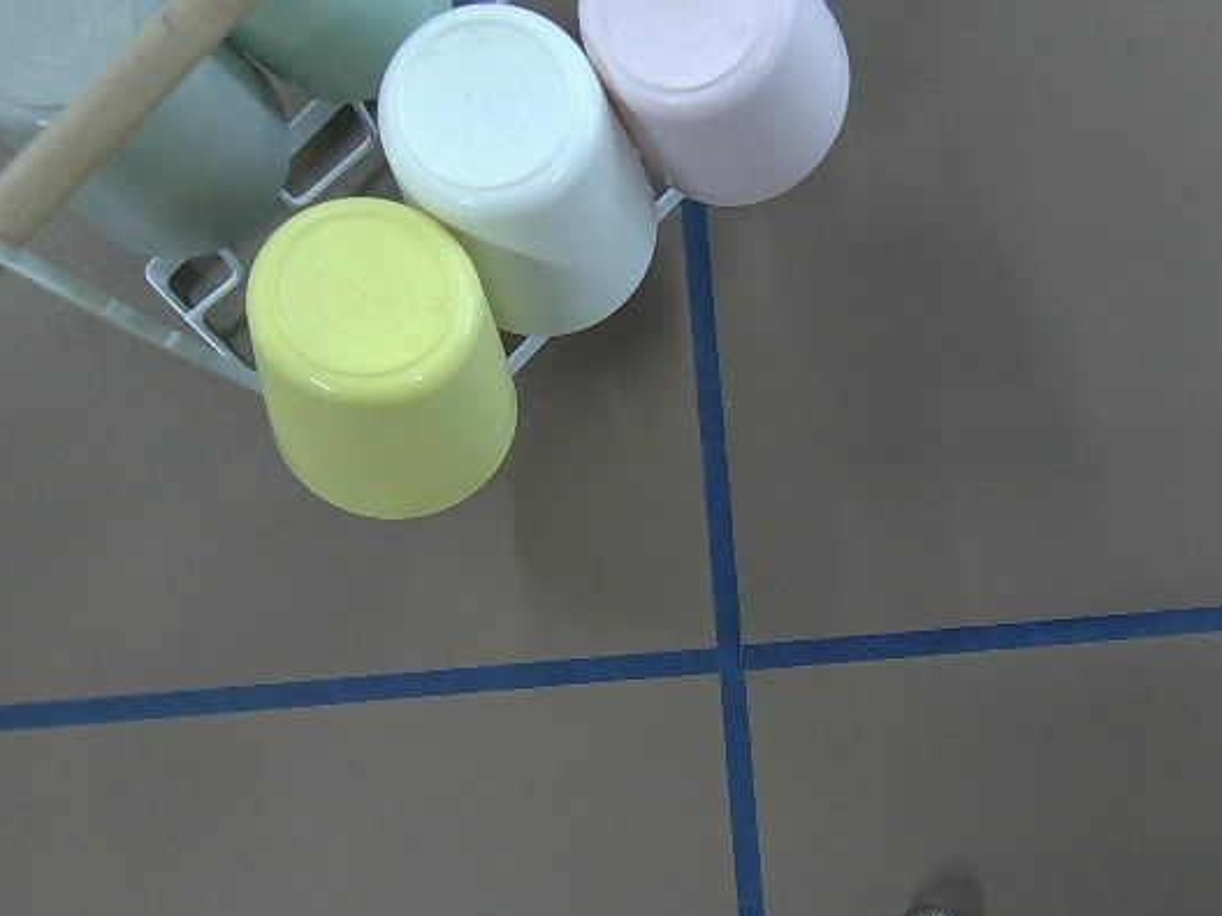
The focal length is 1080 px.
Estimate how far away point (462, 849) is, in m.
0.413
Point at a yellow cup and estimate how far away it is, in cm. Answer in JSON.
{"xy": [390, 395], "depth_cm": 27.2}
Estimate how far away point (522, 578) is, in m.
0.420
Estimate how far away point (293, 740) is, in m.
0.417
